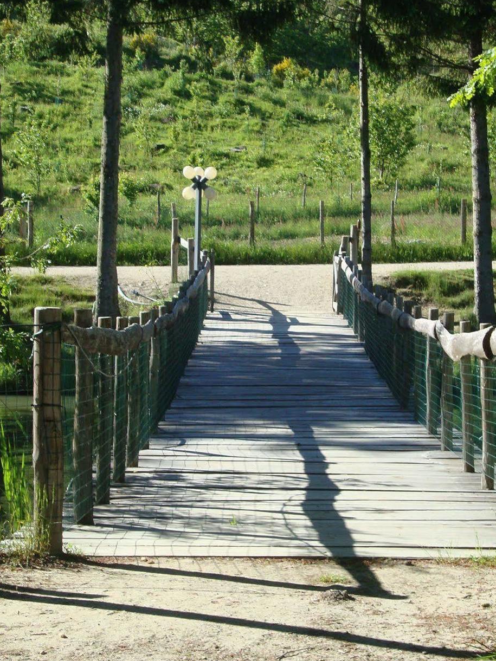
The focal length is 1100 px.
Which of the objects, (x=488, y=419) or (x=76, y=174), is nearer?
(x=488, y=419)

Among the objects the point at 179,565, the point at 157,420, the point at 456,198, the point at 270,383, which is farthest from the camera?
the point at 456,198

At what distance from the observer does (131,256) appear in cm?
3204

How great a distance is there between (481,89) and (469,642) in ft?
21.5

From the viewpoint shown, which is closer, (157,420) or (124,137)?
(157,420)

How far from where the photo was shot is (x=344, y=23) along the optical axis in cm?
2103

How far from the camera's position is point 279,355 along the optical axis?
1578cm

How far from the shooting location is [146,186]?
4377 centimetres

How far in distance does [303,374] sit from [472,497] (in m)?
6.87

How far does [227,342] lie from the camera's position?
56.7ft

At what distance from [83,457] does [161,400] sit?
4420 mm

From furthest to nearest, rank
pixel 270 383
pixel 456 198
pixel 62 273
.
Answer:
pixel 456 198, pixel 62 273, pixel 270 383

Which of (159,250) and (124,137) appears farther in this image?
(124,137)

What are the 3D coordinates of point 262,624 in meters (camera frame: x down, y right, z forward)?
(1.19, 0.06, 4.49)

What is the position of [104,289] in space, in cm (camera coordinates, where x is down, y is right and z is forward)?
(-70, -246, 1891)

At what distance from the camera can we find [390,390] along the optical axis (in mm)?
12445

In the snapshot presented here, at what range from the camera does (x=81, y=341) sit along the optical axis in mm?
6077

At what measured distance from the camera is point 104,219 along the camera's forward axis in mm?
18877

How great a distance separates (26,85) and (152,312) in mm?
50483

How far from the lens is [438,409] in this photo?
9.47 m

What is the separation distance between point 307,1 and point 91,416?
573 inches

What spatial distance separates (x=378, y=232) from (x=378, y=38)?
52.6 feet

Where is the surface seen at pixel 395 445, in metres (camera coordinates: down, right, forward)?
(0.95, 1.22, 9.16)
